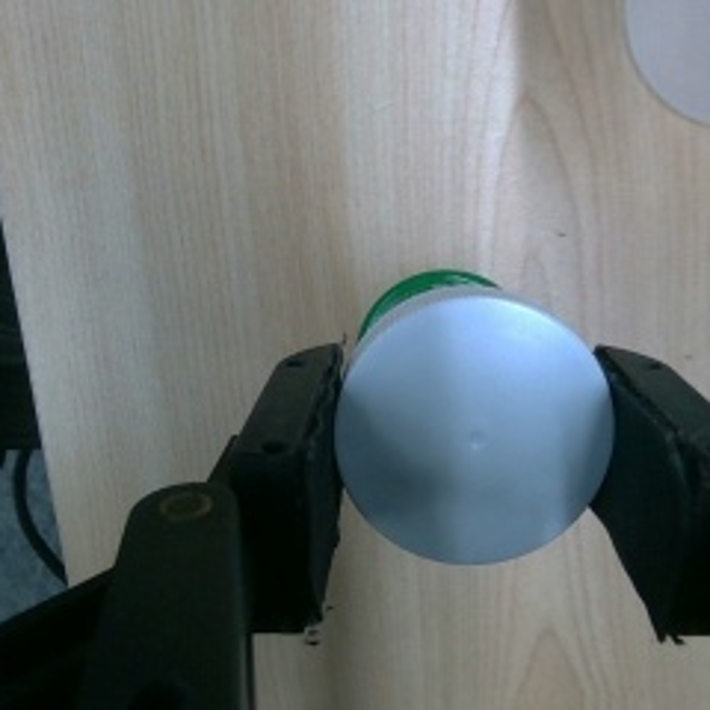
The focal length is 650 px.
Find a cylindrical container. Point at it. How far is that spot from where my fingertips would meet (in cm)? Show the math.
Where the fingertips would meet: pixel (460, 392), depth ≈ 11.2 cm
Cylindrical container: pixel (474, 406), depth ≈ 8.3 cm
Ahead = object depth - fingertip depth = 8.3 - 11.2 = -2.9 cm
Right of the fingertips ≈ 0.0 cm
Down from the fingertips ≈ 0.0 cm
Distance = √(ahead² + right² + down²) = √((-2.9)² + 0.0² + 0.0²) = 2.9 cm
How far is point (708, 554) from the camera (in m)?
0.072
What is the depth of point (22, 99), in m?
0.155
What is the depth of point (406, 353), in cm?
8.3
